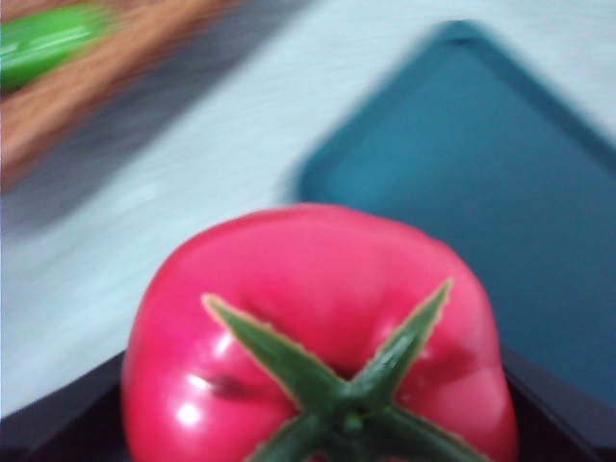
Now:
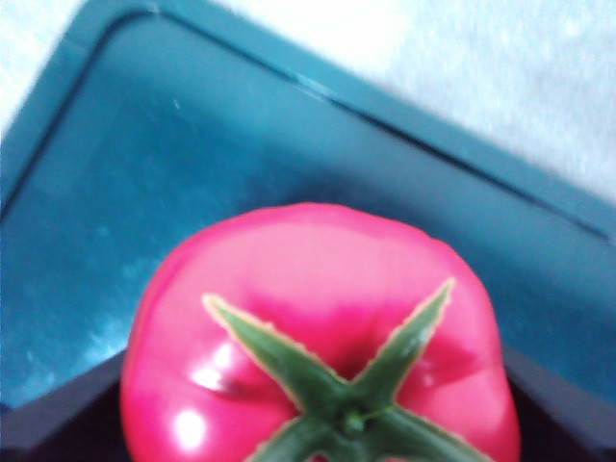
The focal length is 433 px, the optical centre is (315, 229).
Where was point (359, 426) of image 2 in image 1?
moved
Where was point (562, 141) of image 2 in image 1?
out of view
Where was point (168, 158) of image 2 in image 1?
[461, 116]
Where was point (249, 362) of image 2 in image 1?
moved
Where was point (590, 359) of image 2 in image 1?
out of view
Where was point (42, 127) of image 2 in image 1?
[401, 81]
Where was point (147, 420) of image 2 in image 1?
on the gripper
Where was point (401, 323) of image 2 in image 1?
moved
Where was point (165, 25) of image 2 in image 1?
[472, 50]
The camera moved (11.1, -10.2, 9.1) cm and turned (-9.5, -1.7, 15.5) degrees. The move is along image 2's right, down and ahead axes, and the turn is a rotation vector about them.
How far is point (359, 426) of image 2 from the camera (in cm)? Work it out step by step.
In image 1: it moved, so can't triangulate
Depth by eye: about 6.9 cm
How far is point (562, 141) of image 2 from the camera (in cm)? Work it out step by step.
In image 1: out of view, so can't triangulate
Depth by eye: about 14.6 cm
